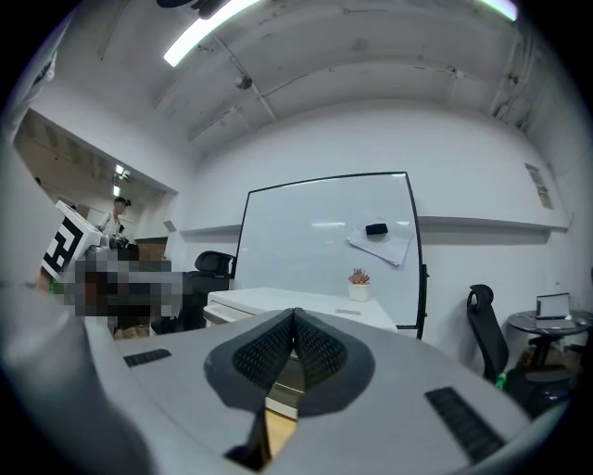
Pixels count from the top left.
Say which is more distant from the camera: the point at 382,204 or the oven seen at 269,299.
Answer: the point at 382,204
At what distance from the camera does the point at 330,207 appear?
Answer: 0.810 m
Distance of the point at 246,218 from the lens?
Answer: 1.052 m
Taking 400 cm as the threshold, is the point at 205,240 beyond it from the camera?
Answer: no
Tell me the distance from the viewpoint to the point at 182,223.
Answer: 1.849 m
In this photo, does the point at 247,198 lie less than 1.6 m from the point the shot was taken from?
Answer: yes
